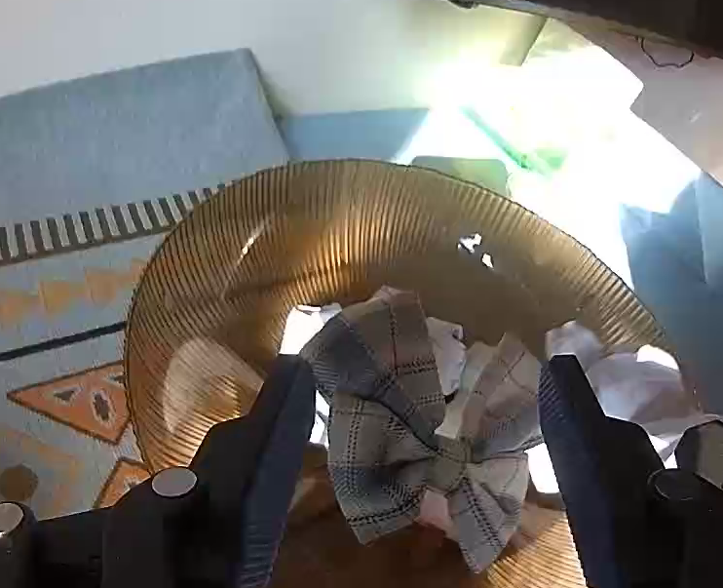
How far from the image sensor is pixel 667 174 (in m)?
0.518

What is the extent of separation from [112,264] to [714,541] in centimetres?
30.9

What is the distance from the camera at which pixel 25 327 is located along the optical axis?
26.5 cm

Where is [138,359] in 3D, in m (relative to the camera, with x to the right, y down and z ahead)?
(-0.080, 0.025, 0.204)

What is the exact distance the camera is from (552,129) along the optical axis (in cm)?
51.2

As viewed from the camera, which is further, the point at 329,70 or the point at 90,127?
the point at 329,70

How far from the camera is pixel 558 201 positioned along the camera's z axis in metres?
0.516

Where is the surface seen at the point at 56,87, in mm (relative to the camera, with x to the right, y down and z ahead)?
(-199, -124, 331)

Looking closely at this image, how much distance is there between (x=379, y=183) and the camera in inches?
12.83

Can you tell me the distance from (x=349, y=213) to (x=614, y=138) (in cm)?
34.4

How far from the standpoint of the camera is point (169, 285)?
0.237 meters

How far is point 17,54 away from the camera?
300mm

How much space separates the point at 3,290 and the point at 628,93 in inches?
20.59

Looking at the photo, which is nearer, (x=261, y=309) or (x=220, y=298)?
(x=220, y=298)

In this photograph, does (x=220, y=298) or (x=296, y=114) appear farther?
(x=296, y=114)

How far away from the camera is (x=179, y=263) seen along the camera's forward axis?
24.4 centimetres

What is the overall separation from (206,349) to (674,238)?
1.536 feet

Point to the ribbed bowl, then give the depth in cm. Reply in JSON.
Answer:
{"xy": [234, 287], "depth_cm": 28.3}
